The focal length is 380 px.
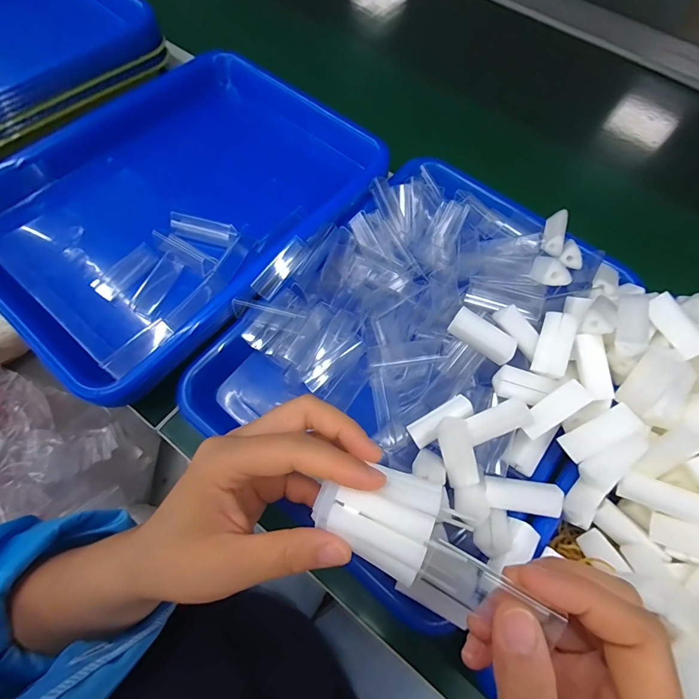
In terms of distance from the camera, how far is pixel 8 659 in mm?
201

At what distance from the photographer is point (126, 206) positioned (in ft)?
1.321

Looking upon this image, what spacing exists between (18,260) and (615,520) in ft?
1.679

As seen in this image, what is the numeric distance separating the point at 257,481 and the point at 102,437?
0.700 m

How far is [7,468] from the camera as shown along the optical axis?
624mm

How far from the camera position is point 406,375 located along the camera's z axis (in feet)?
0.935

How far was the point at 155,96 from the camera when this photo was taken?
377 millimetres

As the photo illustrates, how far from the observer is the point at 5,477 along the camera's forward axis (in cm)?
61.7

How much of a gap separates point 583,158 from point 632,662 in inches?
79.45

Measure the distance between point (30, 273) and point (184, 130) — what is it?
21.4 centimetres

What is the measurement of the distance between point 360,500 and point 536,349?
0.165 meters

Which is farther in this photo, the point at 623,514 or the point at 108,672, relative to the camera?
the point at 623,514

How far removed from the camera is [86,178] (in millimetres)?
366

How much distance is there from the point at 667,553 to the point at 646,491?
0.037 metres

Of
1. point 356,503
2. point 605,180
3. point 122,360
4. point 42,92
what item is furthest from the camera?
point 605,180

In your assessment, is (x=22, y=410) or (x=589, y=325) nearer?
(x=589, y=325)

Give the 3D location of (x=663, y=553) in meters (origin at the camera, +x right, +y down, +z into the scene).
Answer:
(0.196, 0.127, 0.234)

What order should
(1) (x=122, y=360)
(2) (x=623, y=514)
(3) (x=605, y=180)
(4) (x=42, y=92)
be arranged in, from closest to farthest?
1. (2) (x=623, y=514)
2. (1) (x=122, y=360)
3. (4) (x=42, y=92)
4. (3) (x=605, y=180)

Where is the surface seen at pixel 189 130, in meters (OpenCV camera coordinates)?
(-0.175, -0.240, 0.411)

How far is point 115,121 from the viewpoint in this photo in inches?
14.14

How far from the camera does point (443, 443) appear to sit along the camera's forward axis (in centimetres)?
24.2

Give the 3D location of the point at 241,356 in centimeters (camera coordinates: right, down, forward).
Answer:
(-8.8, 0.6, 30.5)

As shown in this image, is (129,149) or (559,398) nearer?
(559,398)
